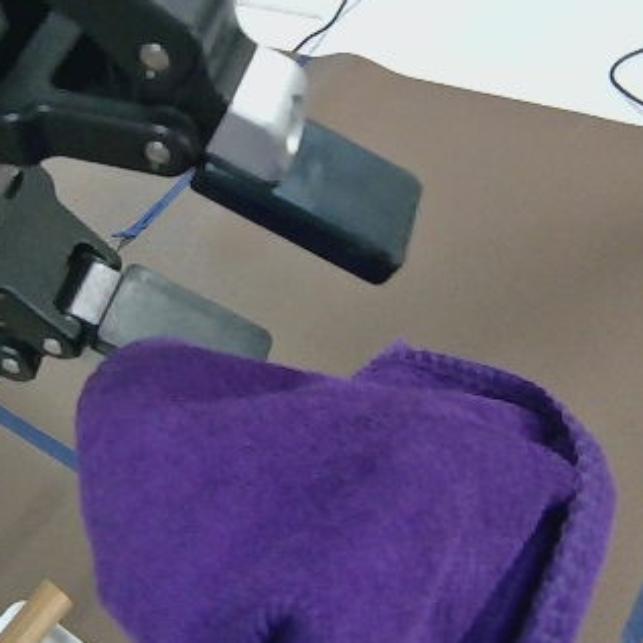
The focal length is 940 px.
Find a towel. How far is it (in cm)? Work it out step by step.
Pixel: (376, 542)
Edge pixels: (88, 528), (609, 528)
Size in pixels = 609 − 88 = 521 px
Physical size ≈ 8.9 cm
Depth = focal length × physical size / size in pixels = 940 × 8.9 / 521 = 16.1 cm
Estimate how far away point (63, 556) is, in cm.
51.7
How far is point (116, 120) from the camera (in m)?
0.171
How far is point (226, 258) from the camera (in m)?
0.654
